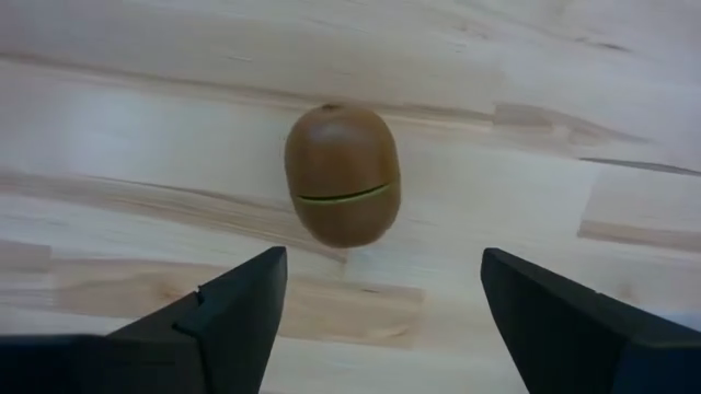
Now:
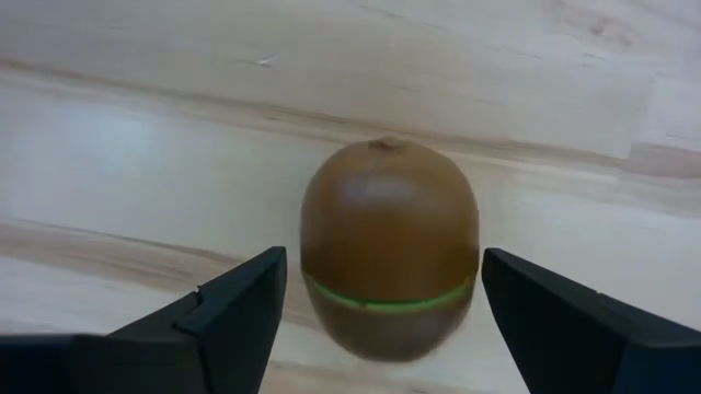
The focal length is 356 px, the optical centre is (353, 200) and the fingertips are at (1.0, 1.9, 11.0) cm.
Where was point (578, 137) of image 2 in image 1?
[459, 100]
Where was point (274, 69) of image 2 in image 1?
[253, 63]
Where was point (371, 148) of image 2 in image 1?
[323, 108]
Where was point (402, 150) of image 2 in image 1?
[341, 107]
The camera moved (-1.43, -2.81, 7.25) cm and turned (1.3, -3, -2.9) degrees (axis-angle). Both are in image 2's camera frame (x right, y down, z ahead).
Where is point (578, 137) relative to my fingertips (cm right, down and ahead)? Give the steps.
In image 1: (459, 100)
Lens distortion: small
Without the rotation = (459, 100) rotated by (-1.3, 3, 2.9) degrees = (484, 113)
Parallax in x = 484 - 578 = -94 px
Pixels from centre = 484 - 353 = 131 px
Depth = (focal length * move right - pixels from centre * move ahead) / parallax = (356 * (-1.43) - 131 * 7.25) / (-94) = (-509.08 - 949.75) / (-94) = -1458.83 / (-94) = 15.5 cm
Right of the camera = (x - centre x) * depth / focal length = (578 - 353) * 15.5 / 356 = 9.8 cm
Down from the camera = (y - centre y) * depth / focal length = (137 - 200) * 15.5 / 356 = -2.7 cm
From the fingertips = (right, down, depth) - fingertips = (9.8, -2.7, 15.5) - (1.0, 1.9, 11.0) = (8.8, -4.6, 4.5) cm
Between the fingers? no
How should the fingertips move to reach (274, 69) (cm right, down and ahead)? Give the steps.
In image 1: (253, 63)
Lens distortion: small
Without the rotation = (253, 63) rotated by (-1.3, 3, 2.9) degrees = (280, 70)
Parallax in x = 280 - 274 = 6 px, too small to triangulate
Estimated depth: about 13.8 cm
Right of the camera = (x - centre x) * depth / focal length = (274 - 353) * 13.8 / 356 = -3.1 cm
Down from the camera = (y - centre y) * depth / focal length = (69 - 200) * 13.8 / 356 = -5.1 cm
From the fingertips = (right, down, depth) - fingertips = (-3.1, -5.1, 13.8) - (1.0, 1.9, 11.0) = (-4.1, -7.0, 2.8) cm
Between the fingers? no
